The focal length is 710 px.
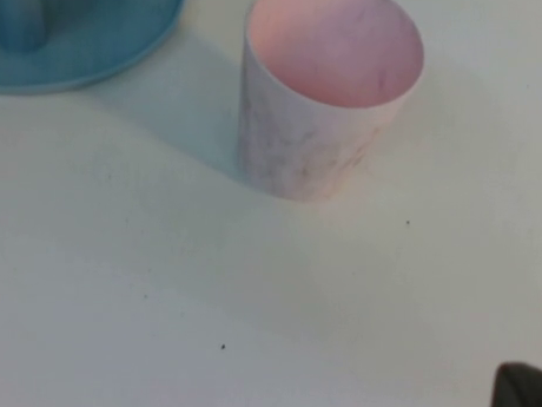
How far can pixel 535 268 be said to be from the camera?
14.48 inches

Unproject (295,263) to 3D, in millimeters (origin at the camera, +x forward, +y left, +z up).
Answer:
(339, -12, -29)

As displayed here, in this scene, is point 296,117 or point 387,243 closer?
point 296,117

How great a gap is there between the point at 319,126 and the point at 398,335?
4.24 inches

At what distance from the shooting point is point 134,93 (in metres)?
0.374

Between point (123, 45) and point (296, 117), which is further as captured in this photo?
point (123, 45)

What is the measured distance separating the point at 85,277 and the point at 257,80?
0.114 meters

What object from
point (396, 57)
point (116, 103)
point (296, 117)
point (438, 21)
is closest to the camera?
point (296, 117)

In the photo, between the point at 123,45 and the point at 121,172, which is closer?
the point at 121,172

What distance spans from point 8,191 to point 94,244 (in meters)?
0.047

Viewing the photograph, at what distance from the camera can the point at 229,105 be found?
383mm

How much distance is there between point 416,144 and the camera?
39.5cm

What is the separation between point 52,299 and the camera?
1.001 feet

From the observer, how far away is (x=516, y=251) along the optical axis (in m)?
0.371

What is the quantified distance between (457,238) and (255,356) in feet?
0.417

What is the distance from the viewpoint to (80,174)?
1.118ft

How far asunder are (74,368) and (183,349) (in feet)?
0.148

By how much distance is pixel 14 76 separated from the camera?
35.9 cm

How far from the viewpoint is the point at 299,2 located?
0.326 meters

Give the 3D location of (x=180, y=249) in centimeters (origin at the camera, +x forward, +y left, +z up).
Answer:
(33.1, 4.2, -2.1)

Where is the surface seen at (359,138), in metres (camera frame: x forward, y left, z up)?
(0.304, -0.038, 0.027)

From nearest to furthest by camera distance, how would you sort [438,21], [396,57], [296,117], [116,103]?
[296,117] < [396,57] < [116,103] < [438,21]

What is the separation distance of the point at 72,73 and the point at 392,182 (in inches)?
6.89
